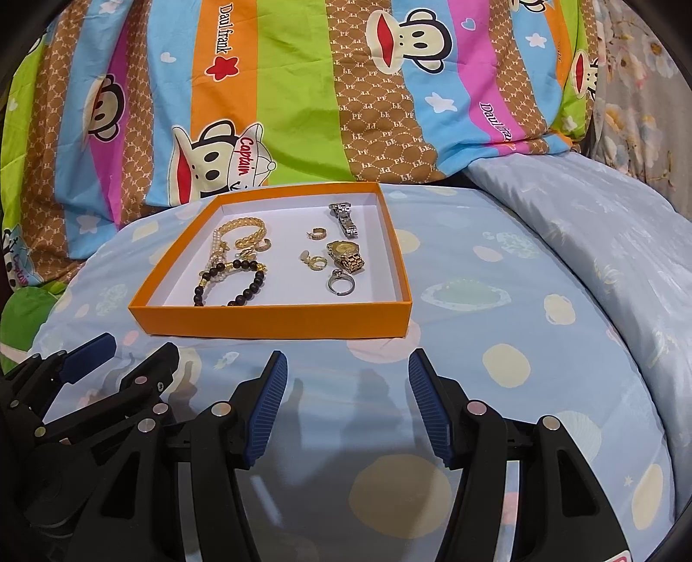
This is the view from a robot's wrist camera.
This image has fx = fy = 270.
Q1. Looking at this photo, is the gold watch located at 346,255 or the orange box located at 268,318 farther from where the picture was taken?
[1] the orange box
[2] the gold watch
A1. 2

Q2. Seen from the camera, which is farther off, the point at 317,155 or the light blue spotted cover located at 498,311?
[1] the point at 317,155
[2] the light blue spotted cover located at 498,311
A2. 1

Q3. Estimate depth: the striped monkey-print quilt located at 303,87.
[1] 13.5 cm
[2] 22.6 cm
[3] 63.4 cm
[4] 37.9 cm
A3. 4

